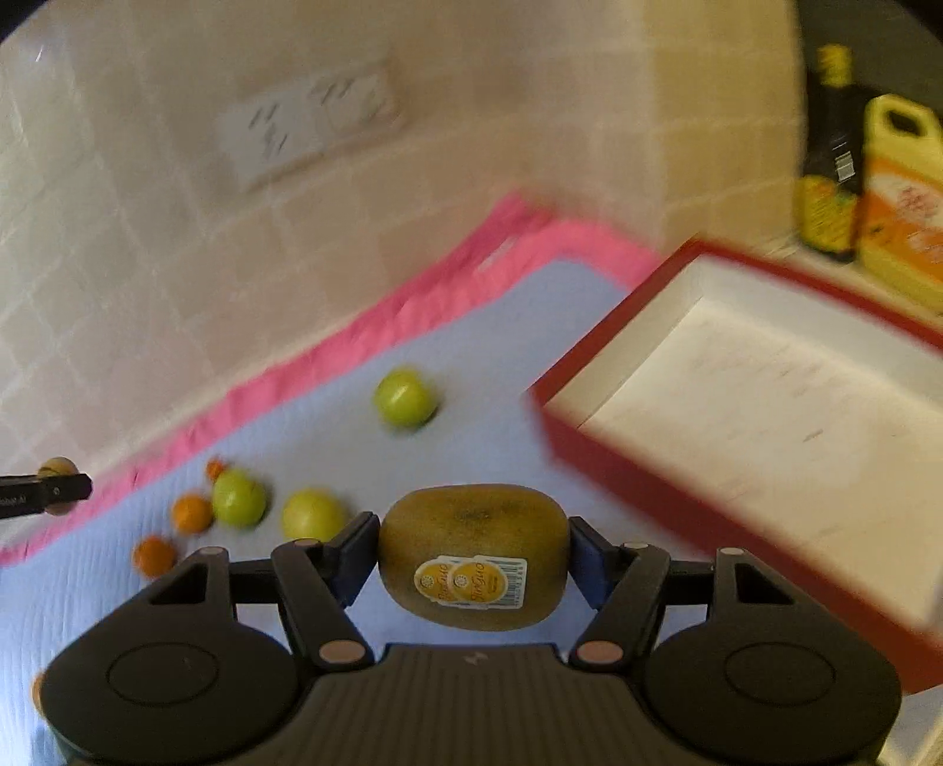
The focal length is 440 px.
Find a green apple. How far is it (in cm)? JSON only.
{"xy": [407, 402], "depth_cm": 34.2}
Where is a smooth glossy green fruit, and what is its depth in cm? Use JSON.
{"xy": [316, 514], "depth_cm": 27.5}
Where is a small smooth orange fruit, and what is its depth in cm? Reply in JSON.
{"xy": [191, 514], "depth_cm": 31.5}
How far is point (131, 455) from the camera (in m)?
0.42
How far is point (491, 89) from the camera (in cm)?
38.4
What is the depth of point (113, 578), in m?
0.30
